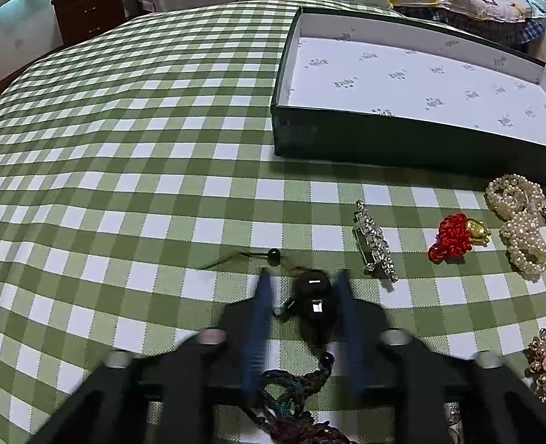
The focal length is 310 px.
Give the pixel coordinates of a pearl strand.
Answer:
(521, 225)

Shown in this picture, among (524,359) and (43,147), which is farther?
(43,147)

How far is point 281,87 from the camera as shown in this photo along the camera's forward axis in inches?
6.93

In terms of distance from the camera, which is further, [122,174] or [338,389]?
[122,174]

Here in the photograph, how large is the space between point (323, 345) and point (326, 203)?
73 millimetres

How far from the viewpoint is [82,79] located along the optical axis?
0.880 feet

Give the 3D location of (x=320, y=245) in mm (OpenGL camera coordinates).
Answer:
(22, -11, -143)

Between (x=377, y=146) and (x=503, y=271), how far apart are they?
0.320 feet

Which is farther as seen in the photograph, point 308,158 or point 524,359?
point 308,158

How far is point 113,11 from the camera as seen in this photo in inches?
56.28

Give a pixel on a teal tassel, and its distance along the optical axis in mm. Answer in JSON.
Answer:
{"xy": [305, 420], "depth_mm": 91}

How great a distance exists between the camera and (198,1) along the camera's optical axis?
2.911 feet

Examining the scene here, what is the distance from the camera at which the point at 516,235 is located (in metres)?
0.13

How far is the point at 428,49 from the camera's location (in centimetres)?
27.7

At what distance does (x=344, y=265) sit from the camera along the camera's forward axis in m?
0.14

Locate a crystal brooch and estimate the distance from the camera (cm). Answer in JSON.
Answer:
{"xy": [372, 242], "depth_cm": 13.9}

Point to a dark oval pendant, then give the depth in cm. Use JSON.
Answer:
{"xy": [314, 305], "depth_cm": 10.7}

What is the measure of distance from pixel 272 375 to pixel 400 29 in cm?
33.9

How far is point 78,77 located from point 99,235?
245 millimetres

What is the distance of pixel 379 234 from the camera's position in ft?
0.46

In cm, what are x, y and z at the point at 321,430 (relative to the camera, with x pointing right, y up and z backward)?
(1.4, -7.2, -8.8)

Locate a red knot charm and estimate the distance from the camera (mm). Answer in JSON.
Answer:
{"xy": [450, 238], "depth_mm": 132}

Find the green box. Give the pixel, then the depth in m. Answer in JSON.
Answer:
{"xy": [405, 139], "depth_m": 0.148}
